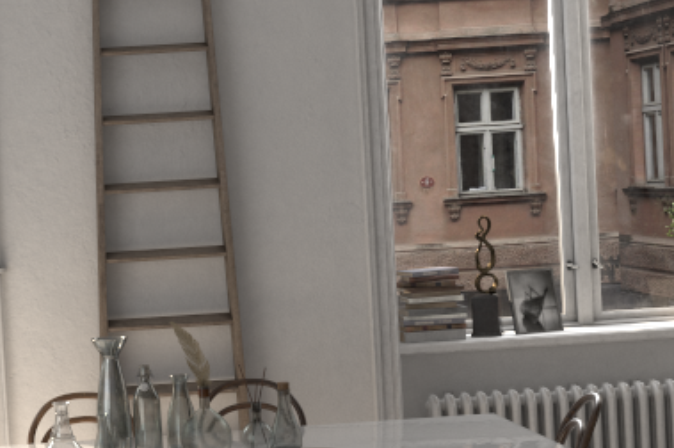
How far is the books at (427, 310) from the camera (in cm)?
638.6
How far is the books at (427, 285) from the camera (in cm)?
637.7
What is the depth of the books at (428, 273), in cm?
638.5
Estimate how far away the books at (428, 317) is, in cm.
638.6
